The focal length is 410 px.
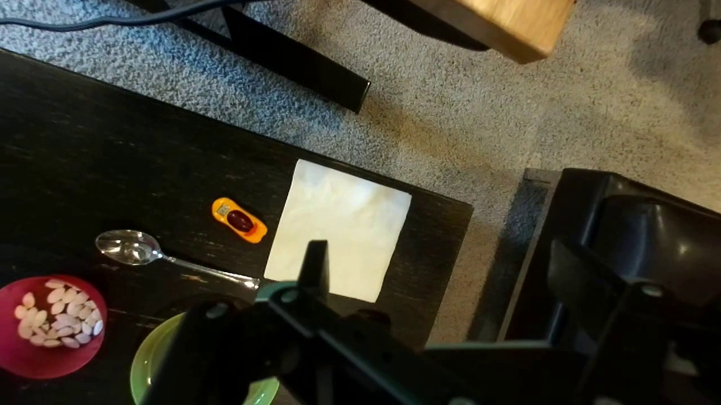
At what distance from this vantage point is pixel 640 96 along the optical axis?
43.80 inches

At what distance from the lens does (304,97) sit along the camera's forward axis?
0.956 metres

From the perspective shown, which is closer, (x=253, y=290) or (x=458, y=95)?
(x=253, y=290)

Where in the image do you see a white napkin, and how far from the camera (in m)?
(343, 224), 0.564 m

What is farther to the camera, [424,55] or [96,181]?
[424,55]

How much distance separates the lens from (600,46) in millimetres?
1067

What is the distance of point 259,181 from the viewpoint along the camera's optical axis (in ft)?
1.749

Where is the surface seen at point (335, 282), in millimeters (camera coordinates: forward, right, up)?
(574, -38, -108)

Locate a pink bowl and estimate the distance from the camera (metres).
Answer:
(50, 365), 0.497 metres

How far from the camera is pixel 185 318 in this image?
10.6cm

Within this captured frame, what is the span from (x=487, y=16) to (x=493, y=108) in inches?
32.24

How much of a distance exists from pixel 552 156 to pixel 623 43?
13.60 inches

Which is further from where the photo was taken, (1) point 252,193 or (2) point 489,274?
(2) point 489,274

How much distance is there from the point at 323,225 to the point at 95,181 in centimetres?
27.9

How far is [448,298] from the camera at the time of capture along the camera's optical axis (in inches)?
42.98

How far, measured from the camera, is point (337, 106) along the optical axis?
3.186 ft

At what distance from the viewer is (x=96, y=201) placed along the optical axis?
19.55 inches

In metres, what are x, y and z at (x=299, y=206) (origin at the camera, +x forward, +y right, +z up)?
(0.548, -0.085, -0.001)

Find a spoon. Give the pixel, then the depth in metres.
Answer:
(132, 247), 0.501 metres

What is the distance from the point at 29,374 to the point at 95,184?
0.236m
